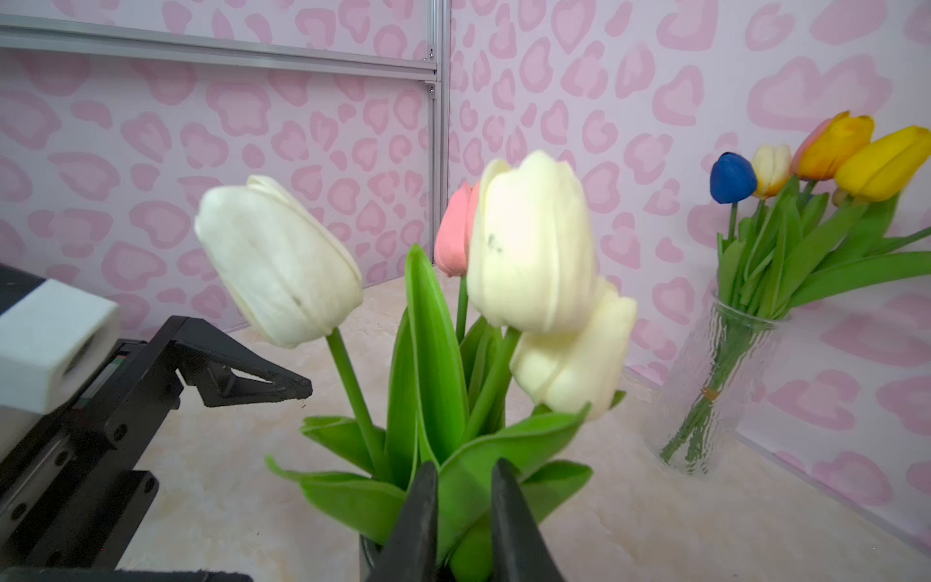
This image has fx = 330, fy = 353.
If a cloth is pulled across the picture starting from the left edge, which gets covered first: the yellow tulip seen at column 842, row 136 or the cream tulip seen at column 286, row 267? The cream tulip.
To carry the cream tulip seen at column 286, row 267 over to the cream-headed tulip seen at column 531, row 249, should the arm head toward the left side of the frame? No.
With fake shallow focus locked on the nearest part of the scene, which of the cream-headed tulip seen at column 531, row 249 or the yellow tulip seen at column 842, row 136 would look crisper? The cream-headed tulip.
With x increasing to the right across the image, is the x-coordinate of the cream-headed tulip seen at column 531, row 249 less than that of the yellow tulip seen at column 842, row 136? Yes.
